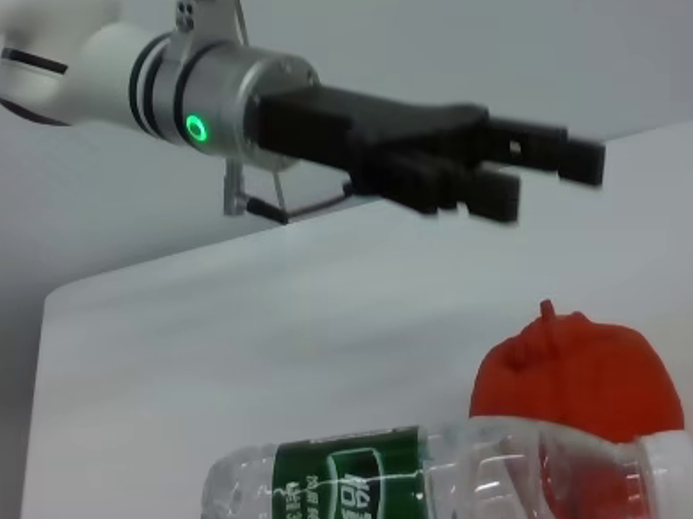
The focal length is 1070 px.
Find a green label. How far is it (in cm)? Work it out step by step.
Pixel: (350, 482)
Opposite edges: (272, 478), (422, 478)
Size in the image = 422 - 272 = 150 px
Physical size ≈ 5.3 cm
Depth = focal length * physical size / size in the image = 1070 * 5.3 / 150 = 37.8 cm
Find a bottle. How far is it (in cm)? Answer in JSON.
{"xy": [477, 473], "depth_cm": 37.6}
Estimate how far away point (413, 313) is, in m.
0.664
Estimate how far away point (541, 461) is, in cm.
37.5
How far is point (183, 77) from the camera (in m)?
0.524
